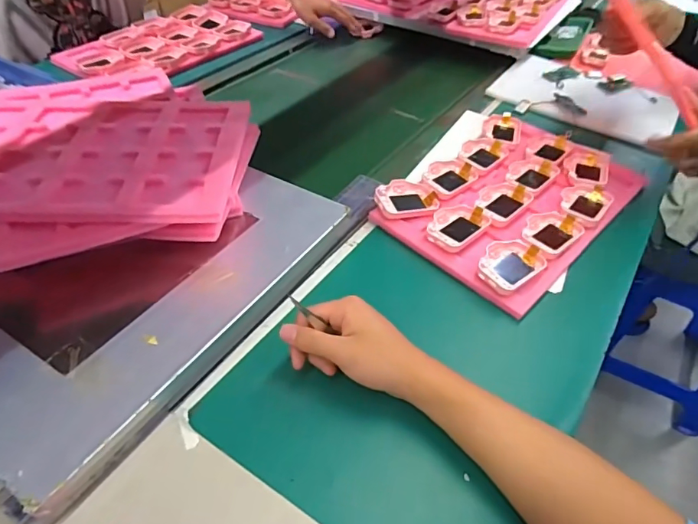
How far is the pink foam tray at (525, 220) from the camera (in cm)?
66.9
